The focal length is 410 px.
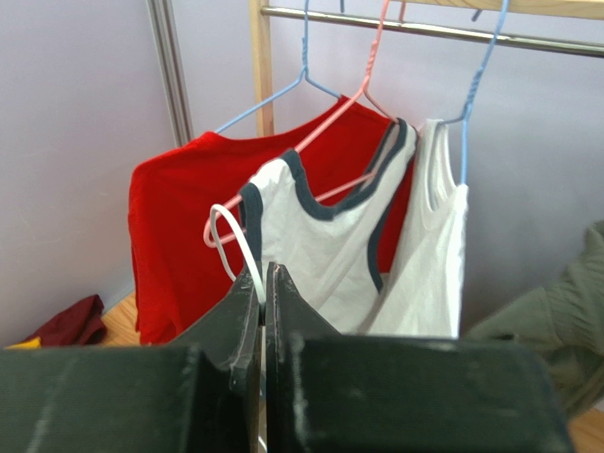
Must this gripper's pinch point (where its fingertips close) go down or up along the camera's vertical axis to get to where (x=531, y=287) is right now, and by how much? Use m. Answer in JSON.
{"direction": "down", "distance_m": 0.074}

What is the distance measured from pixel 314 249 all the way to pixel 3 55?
1.755 feet

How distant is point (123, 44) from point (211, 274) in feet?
1.53

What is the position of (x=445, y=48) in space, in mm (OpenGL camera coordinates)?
(176, 220, -517)

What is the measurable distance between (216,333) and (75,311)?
82.6 cm

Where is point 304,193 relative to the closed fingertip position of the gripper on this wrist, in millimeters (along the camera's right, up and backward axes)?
(17, 48, -242)

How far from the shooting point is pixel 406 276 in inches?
16.81

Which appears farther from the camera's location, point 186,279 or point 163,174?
point 186,279

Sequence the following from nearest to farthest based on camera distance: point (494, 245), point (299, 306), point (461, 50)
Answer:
point (299, 306)
point (461, 50)
point (494, 245)

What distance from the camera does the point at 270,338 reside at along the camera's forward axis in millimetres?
79

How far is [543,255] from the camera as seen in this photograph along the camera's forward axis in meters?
0.60

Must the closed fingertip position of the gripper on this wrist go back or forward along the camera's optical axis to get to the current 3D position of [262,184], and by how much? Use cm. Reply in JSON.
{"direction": "forward", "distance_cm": 19.2}

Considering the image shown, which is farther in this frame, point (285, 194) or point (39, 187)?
point (39, 187)

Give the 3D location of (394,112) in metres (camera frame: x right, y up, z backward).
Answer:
(0.131, 0.163, -0.595)

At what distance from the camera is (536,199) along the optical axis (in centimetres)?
56.4

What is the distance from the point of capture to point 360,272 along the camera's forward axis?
0.63 meters

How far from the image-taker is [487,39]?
0.37m

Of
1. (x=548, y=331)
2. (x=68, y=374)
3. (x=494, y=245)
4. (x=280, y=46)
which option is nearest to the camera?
(x=68, y=374)

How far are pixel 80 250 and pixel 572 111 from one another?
0.82 m

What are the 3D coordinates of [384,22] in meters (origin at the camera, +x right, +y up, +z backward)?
(0.080, 0.199, -0.404)

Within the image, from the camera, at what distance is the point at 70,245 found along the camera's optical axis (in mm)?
749

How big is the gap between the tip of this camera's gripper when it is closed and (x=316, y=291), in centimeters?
40.6

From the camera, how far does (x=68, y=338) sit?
2.329 feet

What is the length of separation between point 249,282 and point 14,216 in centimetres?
70.4

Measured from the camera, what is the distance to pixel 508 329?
11.69 inches

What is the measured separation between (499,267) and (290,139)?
0.39 metres

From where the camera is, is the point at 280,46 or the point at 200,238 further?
the point at 280,46
